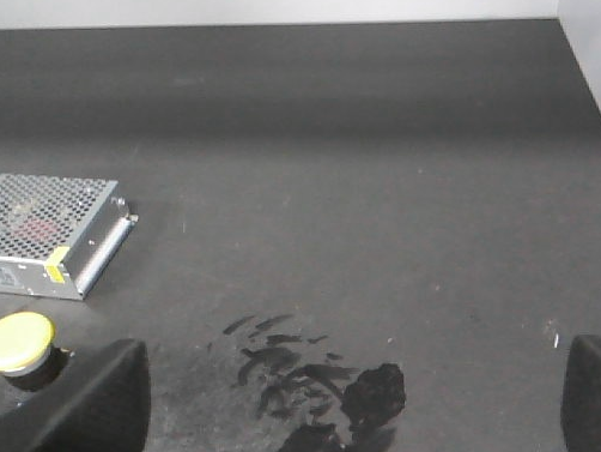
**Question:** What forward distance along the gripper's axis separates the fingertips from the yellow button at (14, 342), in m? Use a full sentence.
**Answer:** Measured along the approach axis, the fingertips are short of the yellow button at (14, 342) by 0.19 m.

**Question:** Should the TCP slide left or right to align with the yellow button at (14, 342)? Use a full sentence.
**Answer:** Relative to the end effector, the yellow button at (14, 342) falls on the left.

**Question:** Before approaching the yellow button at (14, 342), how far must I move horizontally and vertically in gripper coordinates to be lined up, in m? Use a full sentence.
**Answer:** The alignment correction needed for the yellow button at (14, 342) in the gripper frame is 0.19 m to the left and 0.11 m down.

